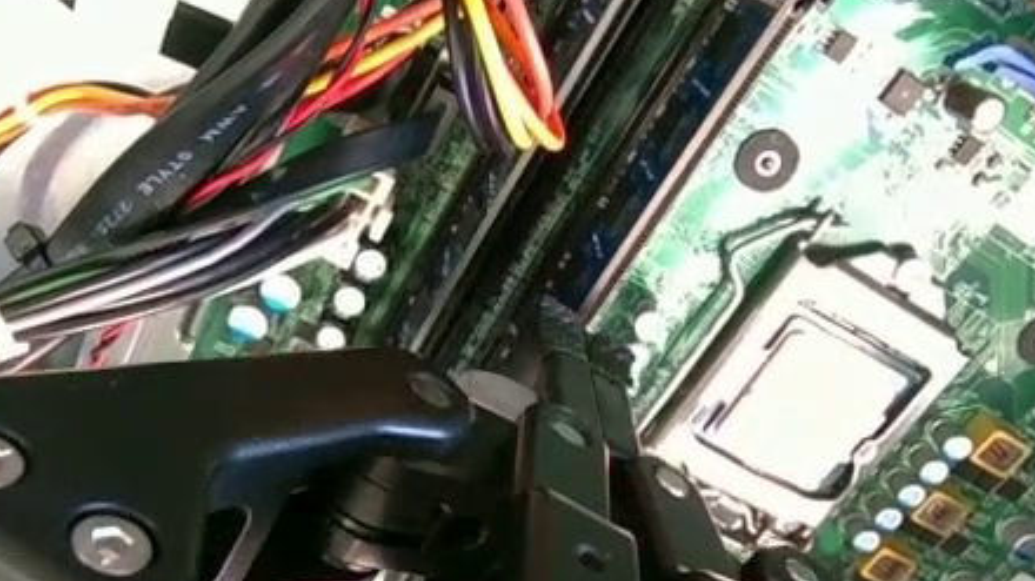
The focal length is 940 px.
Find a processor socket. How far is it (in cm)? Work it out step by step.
Location: (829, 365)
Edge pixels: (720, 487), (894, 292)
Size in pixels = sqrt((894 - 720)**2 + (487 - 292)**2) = 261 px
Physical size ~ 5.4 cm
Depth = focal length * physical size / size in pixels = 940 * 5.4 / 261 = 19.4 cm
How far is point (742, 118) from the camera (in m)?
0.168
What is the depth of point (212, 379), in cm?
9.5
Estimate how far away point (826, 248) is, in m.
0.181
